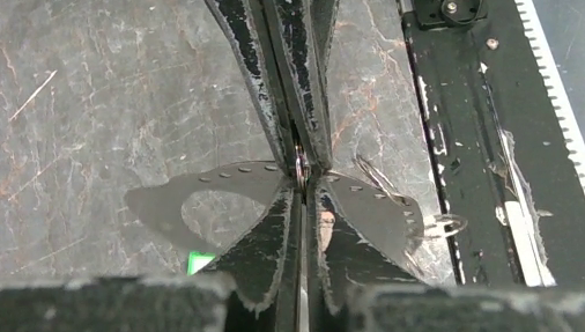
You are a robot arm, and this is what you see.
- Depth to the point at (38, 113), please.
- 516 mm.
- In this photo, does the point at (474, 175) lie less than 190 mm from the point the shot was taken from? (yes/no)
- No.
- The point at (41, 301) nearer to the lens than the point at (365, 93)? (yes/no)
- Yes.
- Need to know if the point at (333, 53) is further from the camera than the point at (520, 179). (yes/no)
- Yes.
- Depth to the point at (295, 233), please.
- 105 mm.
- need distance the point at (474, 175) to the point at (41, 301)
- 428 mm.
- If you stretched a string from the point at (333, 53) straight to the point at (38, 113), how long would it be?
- 307 mm.
